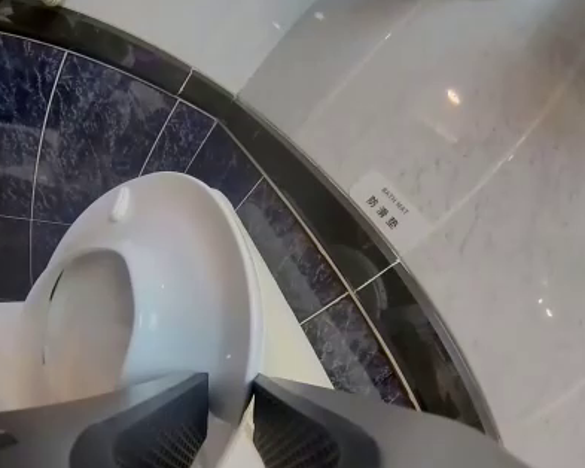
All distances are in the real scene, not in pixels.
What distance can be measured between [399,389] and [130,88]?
0.620 metres

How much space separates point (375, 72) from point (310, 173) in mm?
177

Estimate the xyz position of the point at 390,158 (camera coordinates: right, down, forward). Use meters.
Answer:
(0.121, -0.091, 0.274)

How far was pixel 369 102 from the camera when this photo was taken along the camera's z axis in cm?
29.8

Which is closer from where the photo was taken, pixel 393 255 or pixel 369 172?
pixel 393 255

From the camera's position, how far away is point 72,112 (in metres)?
0.269

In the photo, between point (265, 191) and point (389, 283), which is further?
point (265, 191)

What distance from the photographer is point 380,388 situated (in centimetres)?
22.9

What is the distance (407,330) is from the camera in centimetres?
23.0

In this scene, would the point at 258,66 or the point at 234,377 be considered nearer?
the point at 234,377

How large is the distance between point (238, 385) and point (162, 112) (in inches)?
19.85

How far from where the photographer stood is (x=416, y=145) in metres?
0.260

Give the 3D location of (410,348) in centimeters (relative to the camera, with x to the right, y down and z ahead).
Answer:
(13.3, 11.7, 22.4)

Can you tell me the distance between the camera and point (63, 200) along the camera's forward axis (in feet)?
1.160

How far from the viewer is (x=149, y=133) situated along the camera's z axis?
40.3 centimetres

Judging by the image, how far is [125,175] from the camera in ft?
1.407

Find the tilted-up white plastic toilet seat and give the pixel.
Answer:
(203, 269)

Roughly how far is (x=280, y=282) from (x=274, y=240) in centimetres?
6.4
